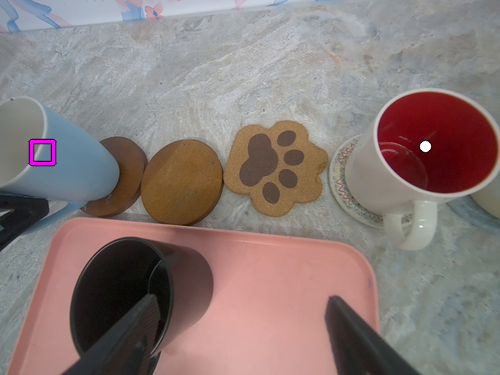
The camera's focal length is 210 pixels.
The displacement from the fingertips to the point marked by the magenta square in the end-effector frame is 0.17 m left, 0.03 m up and 0.11 m forward.
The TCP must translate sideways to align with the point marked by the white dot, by 0.18 m right.
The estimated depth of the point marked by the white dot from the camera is 0.21 m.
